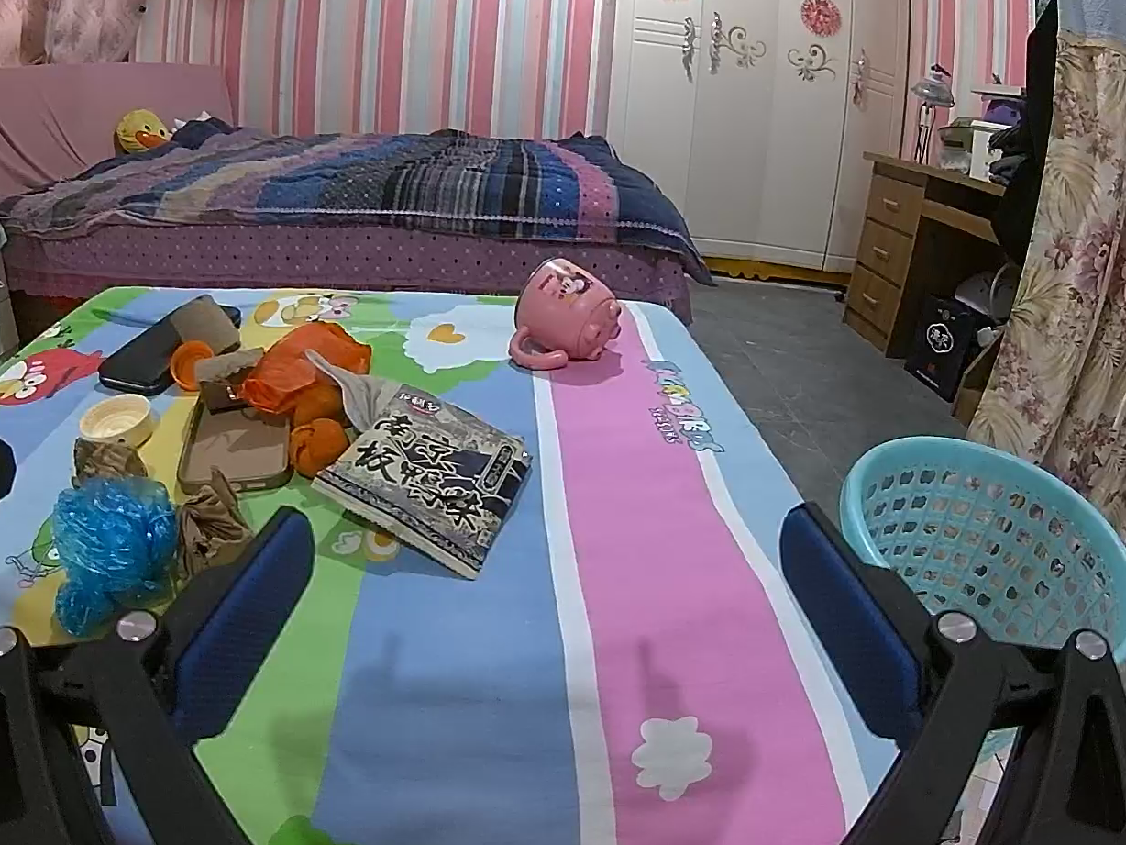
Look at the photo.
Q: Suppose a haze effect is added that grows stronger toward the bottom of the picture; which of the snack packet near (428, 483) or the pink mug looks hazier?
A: The snack packet
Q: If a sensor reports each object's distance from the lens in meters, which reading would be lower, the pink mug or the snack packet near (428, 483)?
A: The snack packet
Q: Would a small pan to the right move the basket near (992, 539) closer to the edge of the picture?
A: No
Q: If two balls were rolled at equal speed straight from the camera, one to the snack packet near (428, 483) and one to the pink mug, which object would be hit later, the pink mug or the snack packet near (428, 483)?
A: The pink mug
